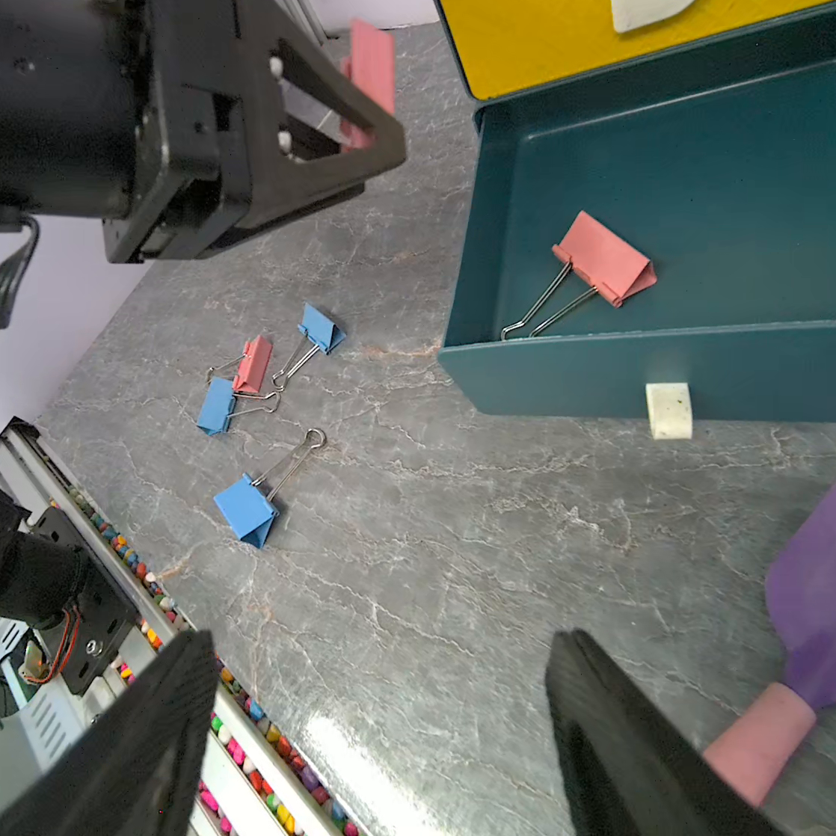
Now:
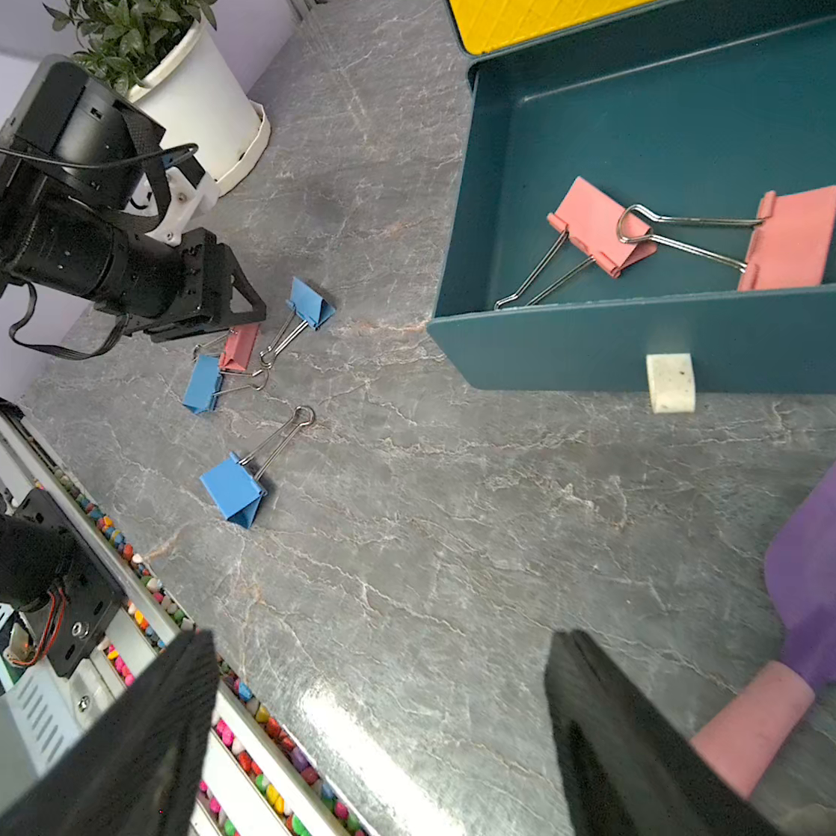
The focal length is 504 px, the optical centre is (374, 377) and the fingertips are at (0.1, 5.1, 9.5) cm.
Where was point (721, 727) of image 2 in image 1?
[725, 747]
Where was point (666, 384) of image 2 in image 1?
[664, 412]
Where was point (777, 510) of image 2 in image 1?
[777, 534]
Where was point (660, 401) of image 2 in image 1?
[659, 428]
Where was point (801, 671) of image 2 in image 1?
[802, 692]
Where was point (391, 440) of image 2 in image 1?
[400, 462]
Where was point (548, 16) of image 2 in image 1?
[550, 66]
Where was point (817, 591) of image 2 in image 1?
[817, 613]
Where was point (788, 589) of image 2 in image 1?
[789, 612]
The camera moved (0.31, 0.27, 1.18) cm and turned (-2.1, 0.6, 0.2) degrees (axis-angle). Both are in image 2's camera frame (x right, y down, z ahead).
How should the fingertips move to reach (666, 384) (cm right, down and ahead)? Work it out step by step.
In image 1: (664, 412)
Lens distortion: small
Without the rotation = (664, 412) rotated by (2.1, -0.6, -0.2) degrees = (657, 392)
Shift in x = 657 - 666 = -9 px, too small to triangulate
Depth by eye ≈ 19.1 cm
Right of the camera = (x - centre x) × depth / focal length = (666 - 374) × 19.1 / 504 = 11.1 cm
Down from the camera = (y - centre y) × depth / focal length = (384 - 377) × 19.1 / 504 = 0.3 cm
Offset = (right, down, depth) - fingertips = (11.1, 0.3, 19.1) - (0.1, 5.1, 9.5) = (11.0, -4.8, 9.6) cm
Is that point where the fingertips would close? no
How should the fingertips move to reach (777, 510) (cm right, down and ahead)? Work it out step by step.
In image 1: (777, 534)
Lens distortion: small
Without the rotation = (777, 534) rotated by (2.1, -0.6, -0.2) degrees = (765, 511)
Shift in x = 765 - 777 = -12 px
Pixels from centre = 765 - 374 = 391 px
Depth = (focal length × move right - pixels from centre × move ahead) / shift = (504 × 0.31 - 391 × 1.18) / (-12) = (156.24 - 461.38) / (-12) = -305.14 / (-12) = 25.4 cm
Right of the camera ≈ 20.3 cm
Down from the camera ≈ 6.3 cm
Offset = (right, down, depth) - fingertips = (20.3, 6.3, 25.4) - (0.1, 5.1, 9.5) = (20.2, 1.2, 15.9) cm
Is that point where the fingertips would close? no
